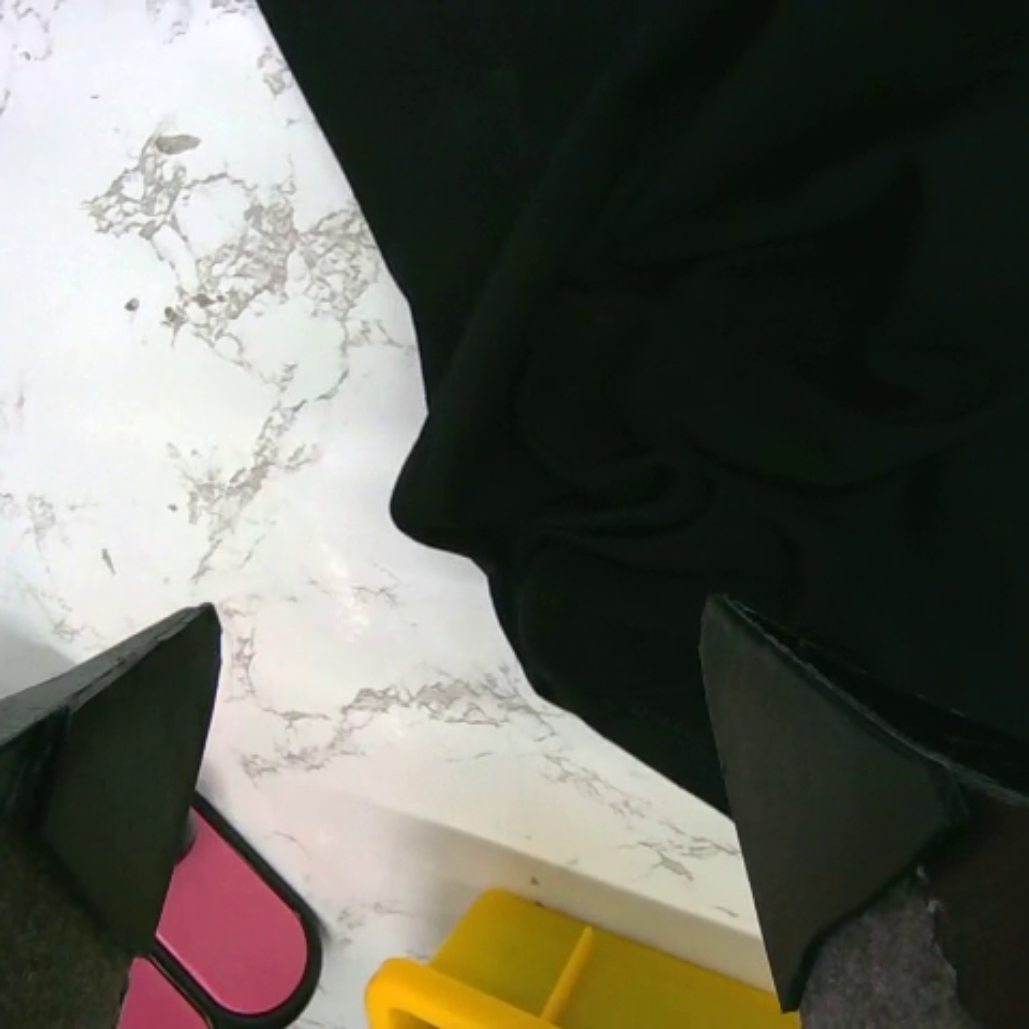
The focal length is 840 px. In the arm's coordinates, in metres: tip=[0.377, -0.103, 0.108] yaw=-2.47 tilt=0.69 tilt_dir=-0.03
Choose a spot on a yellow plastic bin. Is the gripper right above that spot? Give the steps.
Yellow plastic bin: at (519, 965)
Where the gripper would land: (567, 527)
Offset right in the picture ≈ -0.017 m
Offset up in the picture ≈ -0.182 m
Picture right, in the arm's axes = (cos(yaw), sin(yaw)) = (cos(-2.47), sin(-2.47)) = (-0.783, -0.622)
Picture up, in the arm's axes = (-sin(yaw), cos(yaw)) = (0.622, -0.783)
Move = offset right * picture right + offset up * picture up = -0.017 * (-0.783, -0.622) + (-0.182) * (0.622, -0.783) = (-0.100, 0.153) m
Target = tip + move = (0.377, -0.103) + (-0.100, 0.153) = (0.277, 0.050) m
Distance to move = sqrt((-0.100)^2 + 0.153^2) = 0.183 m
Lined up (within 0.02 m)? 0.183 >= 0.02, so no
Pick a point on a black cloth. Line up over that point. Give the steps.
Black cloth: at (766, 279)
Where the gripper would land: (567, 527)
Offset right in the picture ≈ 0.026 m
Offset up in the picture ≈ 0.049 m
Picture right, in the arm's axes = (cos(yaw), sin(yaw)) = (cos(-2.47), sin(-2.47)) = (-0.783, -0.622)
Picture up, in the arm's axes = (-sin(yaw), cos(yaw)) = (0.622, -0.783)
Move = offset right * picture right + offset up * picture up = 0.026 * (-0.783, -0.622) + 0.049 * (0.622, -0.783) = (0.010, -0.055) m
Target = tip + move = (0.377, -0.103) + (0.010, -0.055) = (0.387, -0.158) m
Distance to move = sqrt(0.010^2 + (-0.055)^2) = 0.056 m
Lined up before the move (within 0.02 m)? 0.056 >= 0.02, so no
